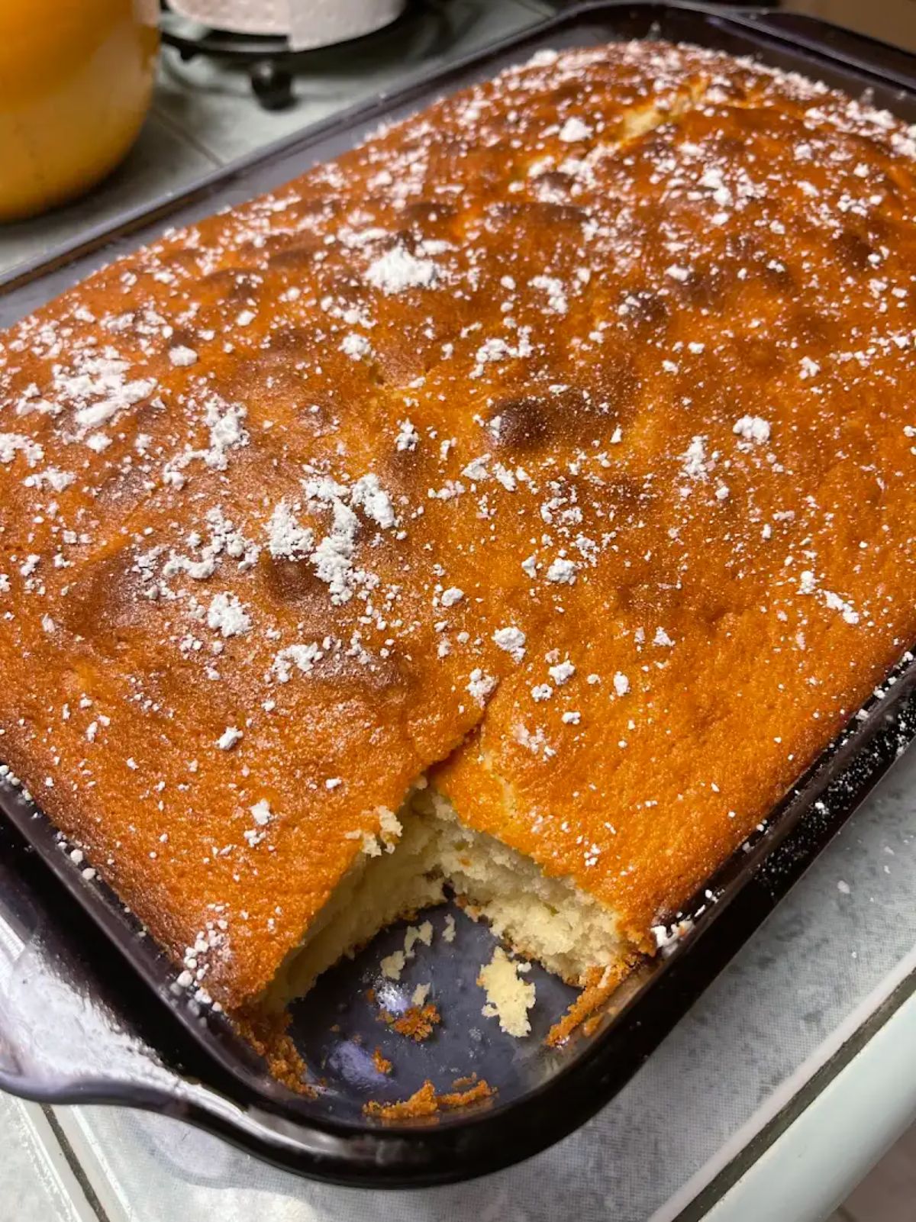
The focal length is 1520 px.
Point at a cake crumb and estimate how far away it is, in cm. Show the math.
Location: (427, 1102)
Edge pixels: (366, 1113), (495, 1090)
Size in pixels = √((495 - 366)² + (1113 - 1090)²) = 131 px
Actual size ≈ 2.9 cm
Depth = focal length × actual size / size in pixels = 1520 × 2.9 / 131 = 33.6 cm
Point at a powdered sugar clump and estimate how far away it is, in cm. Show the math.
Location: (401, 272)
Edge pixels: (366, 272), (437, 272)
Size in pixels = 437 - 366 = 71 px
Actual size ≈ 1.9 cm
Depth = focal length × actual size / size in pixels = 1520 × 1.9 / 71 = 40.7 cm
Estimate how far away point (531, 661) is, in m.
0.36
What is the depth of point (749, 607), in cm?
36.5
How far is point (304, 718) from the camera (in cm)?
34.7
